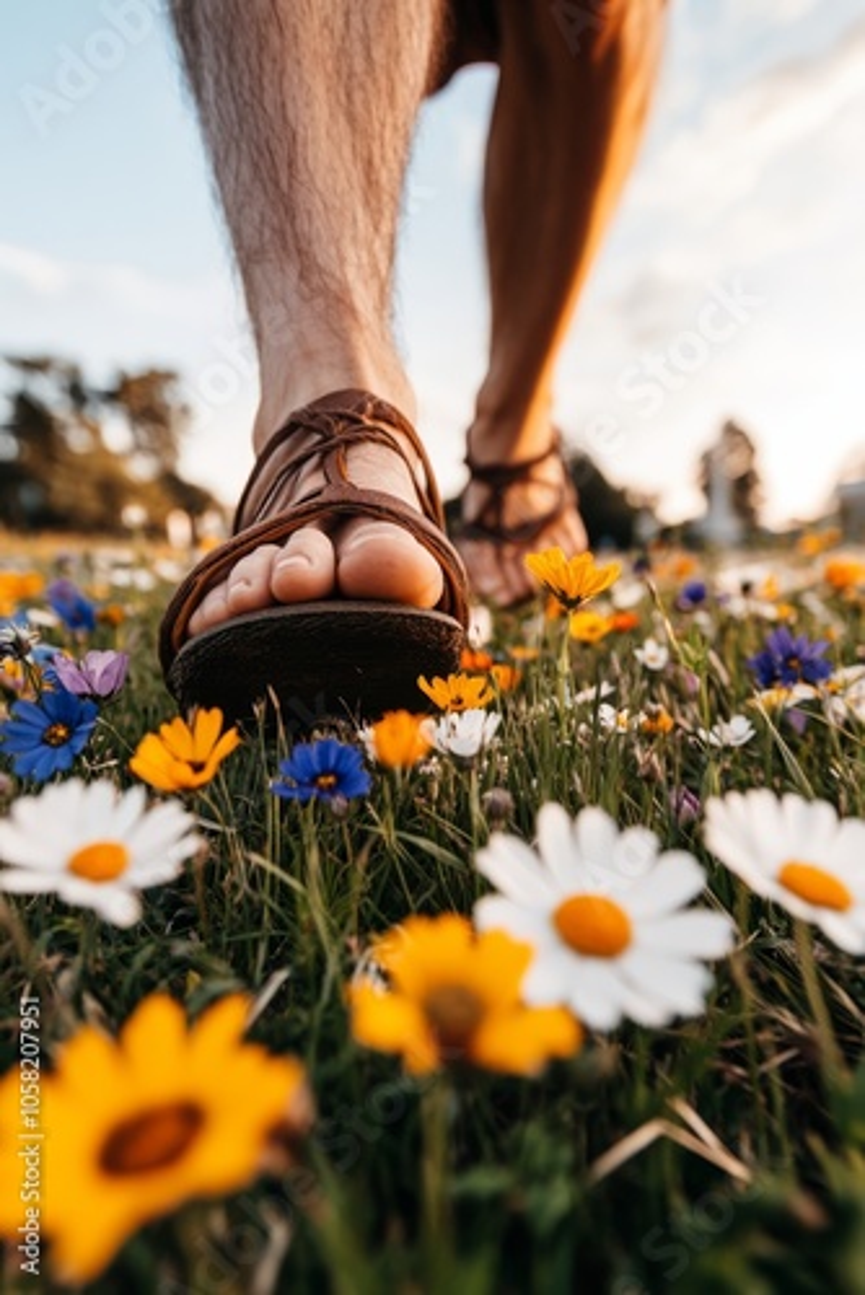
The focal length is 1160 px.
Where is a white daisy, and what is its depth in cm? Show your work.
Location: (604, 920)
Edges: (490, 840), (708, 990)
Span in pixels = sqrt((708 - 490)^2 + (990 - 840)^2) = 265 px
True span ≈ 5.7 cm
Distance from the camera = focal length * true span / span in pixels = 1160 * 5.7 / 265 = 25.0 cm
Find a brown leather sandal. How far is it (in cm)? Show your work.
Location: (330, 628)
Edges: (283, 721), (387, 405)
Span in pixels = sqrt((387 - 283)^2 + (721 - 405)^2) = 333 px
True span ≈ 11.7 cm
Distance from the camera = focal length * true span / span in pixels = 1160 * 11.7 / 333 = 40.8 cm
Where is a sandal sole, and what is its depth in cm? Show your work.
Location: (317, 661)
Edges: (167, 677), (462, 646)
Span in pixels = sqrt((462 - 167)^2 + (677 - 646)^2) = 297 px
True span ≈ 10.4 cm
Distance from the camera = focal length * true span / span in pixels = 1160 * 10.4 / 297 = 40.6 cm
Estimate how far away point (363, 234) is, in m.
0.50
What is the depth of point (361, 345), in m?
0.50
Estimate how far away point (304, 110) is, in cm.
46.8
